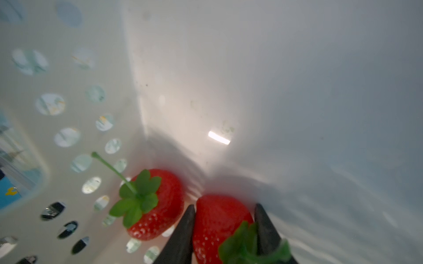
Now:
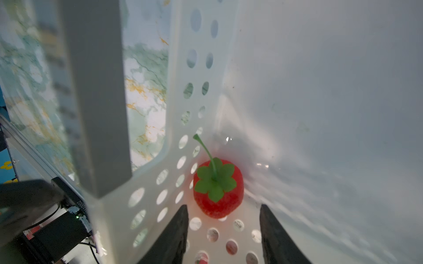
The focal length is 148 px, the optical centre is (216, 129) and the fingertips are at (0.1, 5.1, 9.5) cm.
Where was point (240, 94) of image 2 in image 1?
[155, 93]
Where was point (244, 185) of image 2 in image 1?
[189, 193]
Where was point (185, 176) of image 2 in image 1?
[110, 197]
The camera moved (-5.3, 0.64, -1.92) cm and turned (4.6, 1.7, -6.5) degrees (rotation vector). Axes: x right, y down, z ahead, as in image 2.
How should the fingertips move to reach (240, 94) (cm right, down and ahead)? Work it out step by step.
In image 1: (155, 93)
Lens distortion: small
Corrected for the turn = (155, 93) rotated by (-4.6, -1.7, 6.5) degrees = (155, 98)
Parallax in x = 155 - 240 = -85 px
Pixels from centre = 155 - 216 = -61 px
Depth = (focal length * move right - pixels from centre * move ahead) / parallax = (148 * (-5.3) - (-61) * (-1.92)) / (-85) = (-784.4 - 117.12) / (-85) = -901.52 / (-85) = 10.6 cm
Right of the camera = (x - centre x) * depth / focal length = (240 - 216) * 10.6 / 148 = 1.7 cm
Down from the camera = (y - centre y) * depth / focal length = (94 - 129) * 10.6 / 148 = -2.5 cm
From the fingertips = (right, down, depth) - fingertips = (1.7, -2.5, 10.6) - (0.1, 5.1, 9.5) = (1.6, -7.6, 1.1) cm
Is that point where the fingertips would close? no
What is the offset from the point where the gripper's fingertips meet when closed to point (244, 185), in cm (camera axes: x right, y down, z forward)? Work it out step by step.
In image 1: (189, 193)
Lens distortion: small
Corrected for the turn = (189, 193) rotated by (-4.6, -1.7, 6.5) degrees = (175, 204)
Parallax in x = 175 - 244 = -69 px
Pixels from centre = 175 - 216 = -41 px
Depth = (focal length * move right - pixels from centre * move ahead) / parallax = (148 * (-5.3) - (-41) * (-1.92)) / (-69) = (-784.4 - 78.72) / (-69) = -863.12 / (-69) = 12.5 cm
Right of the camera ~ 2.3 cm
Down from the camera ~ 4.4 cm
From the fingertips = (right, down, depth) - fingertips = (2.3, 4.4, 12.5) - (0.1, 5.1, 9.5) = (2.2, -0.7, 3.0) cm
Is that point where the fingertips would close? no
